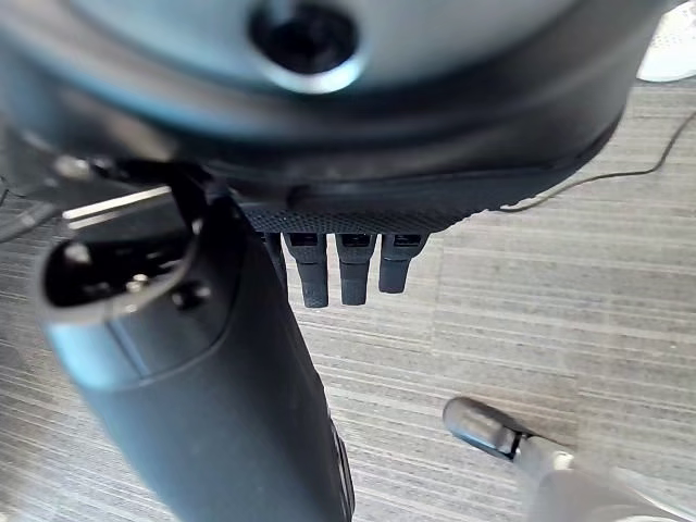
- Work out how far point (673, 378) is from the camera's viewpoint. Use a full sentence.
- The picture puts point (673, 378) at a depth of 563 mm.
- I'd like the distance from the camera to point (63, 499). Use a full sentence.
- From the lens, point (63, 499) is about 824 mm away.
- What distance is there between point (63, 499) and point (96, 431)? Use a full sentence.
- The segment joining point (63, 499) and point (96, 431) has a length of 196 mm.
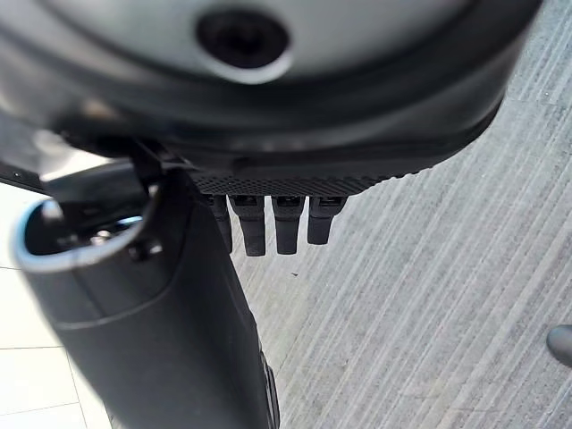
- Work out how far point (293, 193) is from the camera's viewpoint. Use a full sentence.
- The picture puts point (293, 193) at a depth of 94 mm.
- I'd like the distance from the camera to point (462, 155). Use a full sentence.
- From the lens, point (462, 155) is about 640 mm away.
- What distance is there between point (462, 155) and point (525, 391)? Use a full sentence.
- The segment joining point (462, 155) and point (525, 391) has a length of 502 mm.
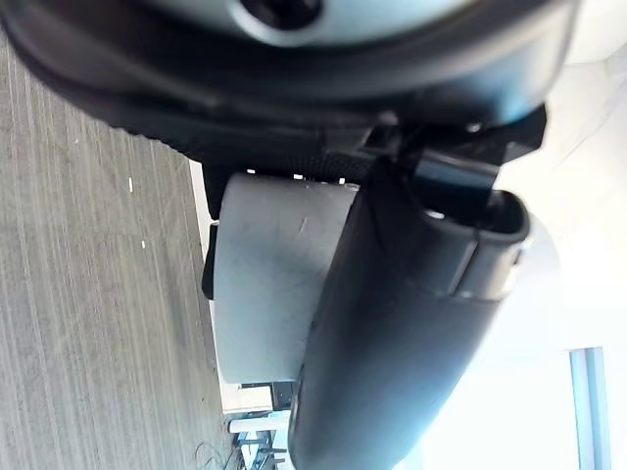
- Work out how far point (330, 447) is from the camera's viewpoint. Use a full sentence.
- The picture puts point (330, 447) at a depth of 85 mm.
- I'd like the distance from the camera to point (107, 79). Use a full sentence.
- From the lens, point (107, 79) is about 49 mm away.
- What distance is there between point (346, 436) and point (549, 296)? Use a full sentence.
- The segment joining point (346, 436) and point (549, 296) has a length of 90 mm.
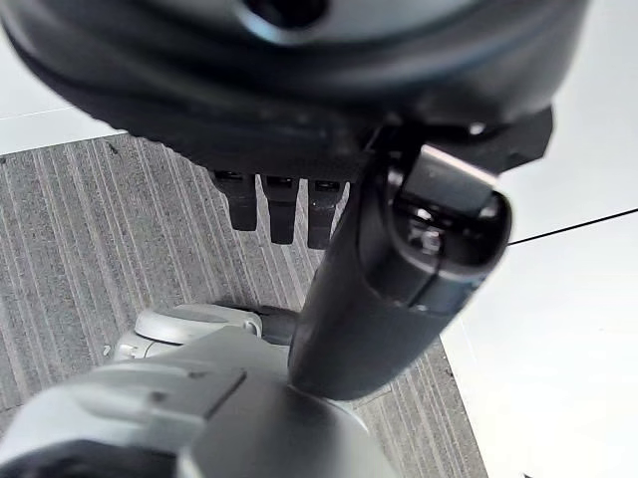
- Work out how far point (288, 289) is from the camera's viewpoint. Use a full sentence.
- The picture puts point (288, 289) at a depth of 640 mm.
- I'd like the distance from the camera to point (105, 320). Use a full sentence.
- From the lens, point (105, 320) is about 538 mm away.
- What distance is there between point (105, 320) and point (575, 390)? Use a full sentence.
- The segment joining point (105, 320) and point (575, 390) has a length of 774 mm.
